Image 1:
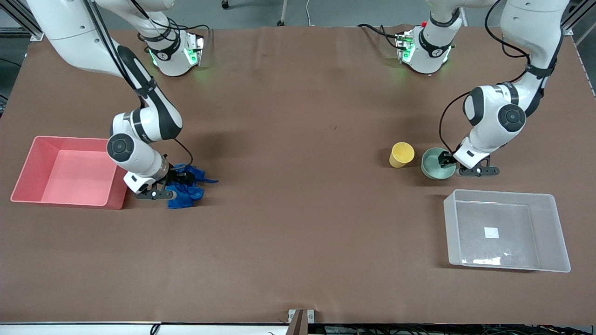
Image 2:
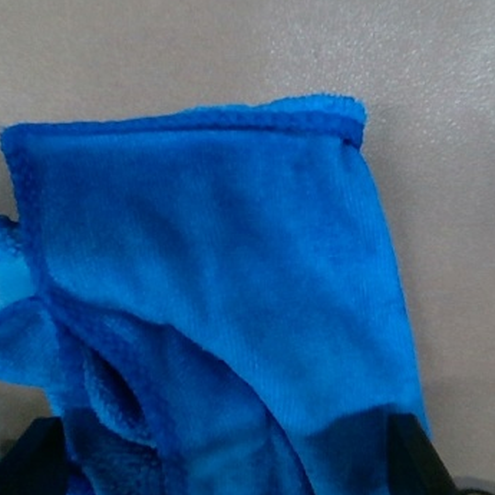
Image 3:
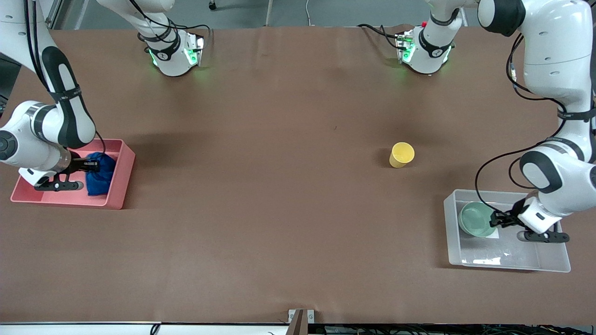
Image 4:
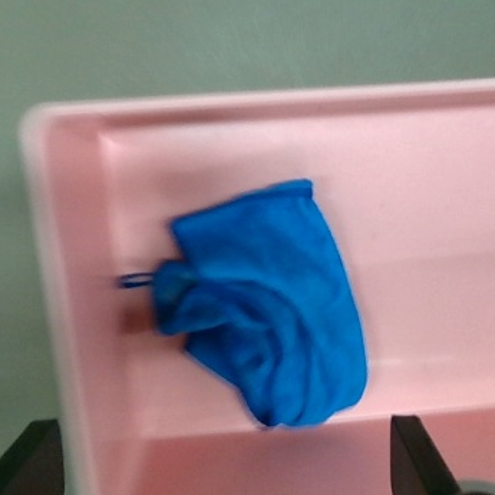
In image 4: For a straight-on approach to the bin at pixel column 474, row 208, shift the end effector 15.4 cm to the right and 4.6 cm up.
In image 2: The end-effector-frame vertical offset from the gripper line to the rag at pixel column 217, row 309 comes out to 4.1 cm up.
